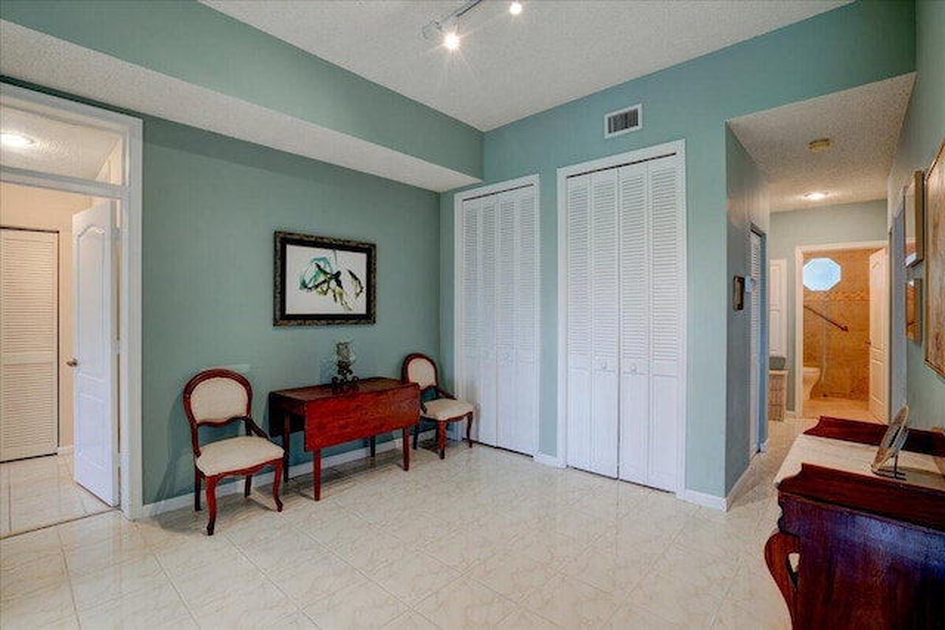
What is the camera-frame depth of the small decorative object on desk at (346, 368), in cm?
369.9
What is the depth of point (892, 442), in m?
1.460
